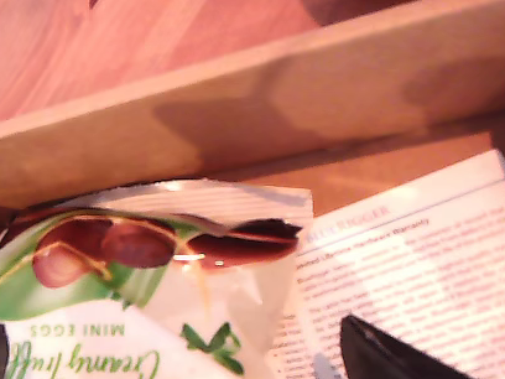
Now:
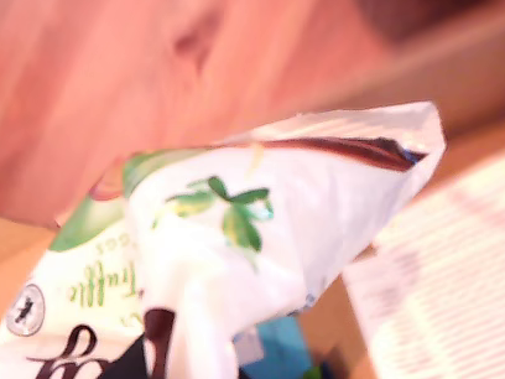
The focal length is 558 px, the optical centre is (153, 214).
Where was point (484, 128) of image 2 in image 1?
[414, 129]
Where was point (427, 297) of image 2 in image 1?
[318, 324]
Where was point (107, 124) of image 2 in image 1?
out of view
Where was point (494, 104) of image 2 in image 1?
[434, 101]
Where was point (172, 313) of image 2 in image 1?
moved
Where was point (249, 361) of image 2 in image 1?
hidden
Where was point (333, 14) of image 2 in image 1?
out of view
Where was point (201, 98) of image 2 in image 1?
[90, 38]
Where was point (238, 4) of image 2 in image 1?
out of view
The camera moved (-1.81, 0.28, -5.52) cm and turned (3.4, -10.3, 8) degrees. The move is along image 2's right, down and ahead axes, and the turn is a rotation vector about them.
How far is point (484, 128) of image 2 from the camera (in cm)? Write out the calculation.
In image 1: (414, 129)
Lens distortion: small
Without the rotation = (414, 129) rotated by (-3.4, 10.3, -8) degrees = (531, 109)
Parallax in x = 531 − 484 = 47 px
Pixels from centre = 531 − 153 = 378 px
Depth = (focal length × move right − pixels from centre × move ahead) ÷ parallax = (558 × (-1.81) − 378 × (-5.52)) ÷ 47 = (-1009.98 − (-2086.56)) ÷ 47 = 1076.58 ÷ 47 = 22.9 cm
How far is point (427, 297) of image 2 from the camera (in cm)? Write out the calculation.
In image 1: (318, 324)
Lens distortion: small
Without the rotation = (318, 324) rotated by (-3.4, 10.3, -8) degrees = (455, 335)
Parallax in y = 335 − 297 = 38 px
Pixels from centre = 335 − 214 = 121 px
Depth = (focal length × move down − pixels from centre × move ahead) ÷ parallax = (558 × 0.28 − 121 × (-5.52)) ÷ 38 = (156.24 − (-667.92)) ÷ 38 = 824.16 ÷ 38 = 21.7 cm
